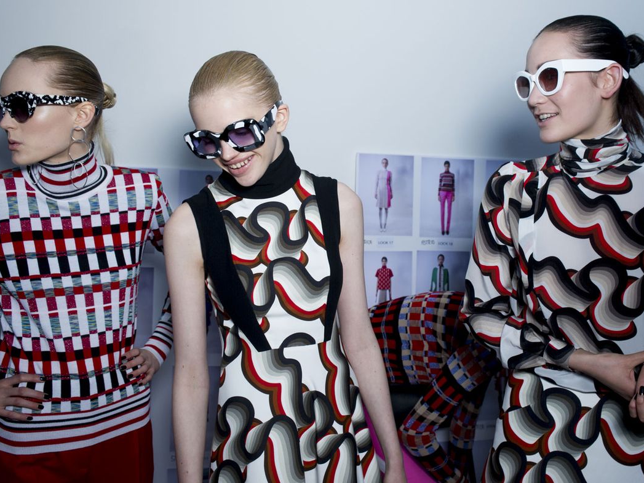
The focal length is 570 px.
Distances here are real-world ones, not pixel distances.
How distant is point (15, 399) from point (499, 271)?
1340 mm

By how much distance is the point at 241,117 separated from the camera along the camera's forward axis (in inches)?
51.0

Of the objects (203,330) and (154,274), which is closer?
(203,330)

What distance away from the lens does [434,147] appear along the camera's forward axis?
2.54 meters

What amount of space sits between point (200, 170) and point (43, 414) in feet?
3.57

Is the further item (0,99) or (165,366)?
(165,366)

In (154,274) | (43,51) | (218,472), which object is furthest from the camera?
(154,274)

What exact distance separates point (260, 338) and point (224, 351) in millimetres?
109

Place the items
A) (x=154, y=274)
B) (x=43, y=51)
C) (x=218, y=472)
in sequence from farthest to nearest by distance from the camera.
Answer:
(x=154, y=274), (x=43, y=51), (x=218, y=472)

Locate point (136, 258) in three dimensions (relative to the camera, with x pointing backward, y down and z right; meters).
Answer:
(-1.69, 0.05, -0.55)

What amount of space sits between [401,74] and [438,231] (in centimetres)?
71

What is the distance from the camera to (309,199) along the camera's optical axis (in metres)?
1.40

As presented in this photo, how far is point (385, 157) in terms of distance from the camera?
249 cm

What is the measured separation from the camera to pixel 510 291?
1.49 metres

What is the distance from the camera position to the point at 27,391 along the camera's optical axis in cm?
155

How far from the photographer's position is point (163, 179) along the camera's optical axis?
2.28 m

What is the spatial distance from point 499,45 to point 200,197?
69.7 inches

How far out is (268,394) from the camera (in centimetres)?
131

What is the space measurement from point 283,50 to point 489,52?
93 centimetres

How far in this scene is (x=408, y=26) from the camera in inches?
96.7

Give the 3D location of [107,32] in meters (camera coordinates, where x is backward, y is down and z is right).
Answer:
(-2.18, -0.80, -0.82)

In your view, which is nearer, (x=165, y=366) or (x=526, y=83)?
(x=526, y=83)

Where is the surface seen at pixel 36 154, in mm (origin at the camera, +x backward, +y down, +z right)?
(-1546, -235, -769)
